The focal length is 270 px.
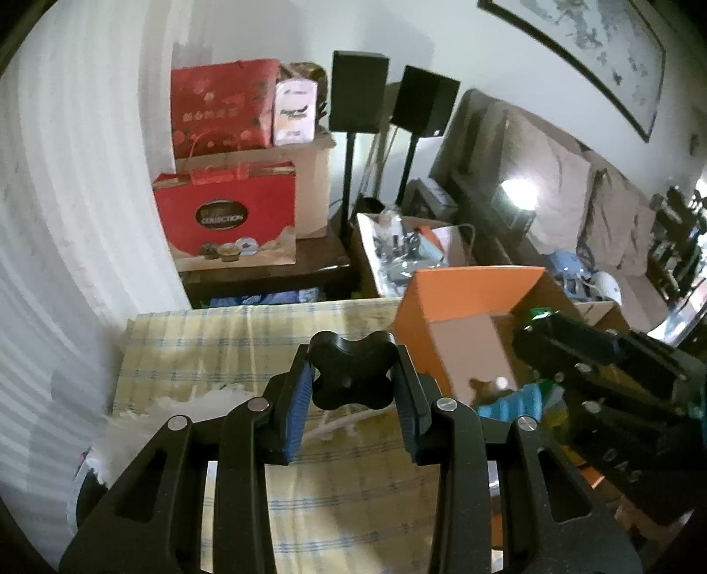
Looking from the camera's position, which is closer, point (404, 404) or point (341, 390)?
point (404, 404)

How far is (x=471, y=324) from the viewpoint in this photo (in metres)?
0.36

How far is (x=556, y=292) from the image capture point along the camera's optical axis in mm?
323

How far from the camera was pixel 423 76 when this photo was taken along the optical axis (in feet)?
1.98

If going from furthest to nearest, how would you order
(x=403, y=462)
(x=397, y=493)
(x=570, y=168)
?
(x=570, y=168) > (x=403, y=462) > (x=397, y=493)

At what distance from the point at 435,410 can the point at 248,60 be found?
0.61 meters

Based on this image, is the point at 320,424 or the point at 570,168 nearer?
the point at 320,424

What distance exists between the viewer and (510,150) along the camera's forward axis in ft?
2.39

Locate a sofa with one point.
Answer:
[597, 212]

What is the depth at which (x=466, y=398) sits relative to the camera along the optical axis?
0.28 m

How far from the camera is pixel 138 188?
0.31 metres

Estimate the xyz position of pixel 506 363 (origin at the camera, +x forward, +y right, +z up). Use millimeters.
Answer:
(323, 215, -109)

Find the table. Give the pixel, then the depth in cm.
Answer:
(186, 353), 27.8 cm

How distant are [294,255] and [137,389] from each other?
47.4 centimetres

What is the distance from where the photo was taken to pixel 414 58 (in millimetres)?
697

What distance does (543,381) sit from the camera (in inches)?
11.15

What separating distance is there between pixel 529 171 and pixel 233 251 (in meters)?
0.95

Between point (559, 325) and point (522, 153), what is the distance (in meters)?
0.87

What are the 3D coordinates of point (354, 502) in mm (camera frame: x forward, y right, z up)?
(197, 4, -205)

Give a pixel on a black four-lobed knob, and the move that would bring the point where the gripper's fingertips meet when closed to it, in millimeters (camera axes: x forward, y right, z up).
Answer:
[351,371], offset (-24, 1, 0)
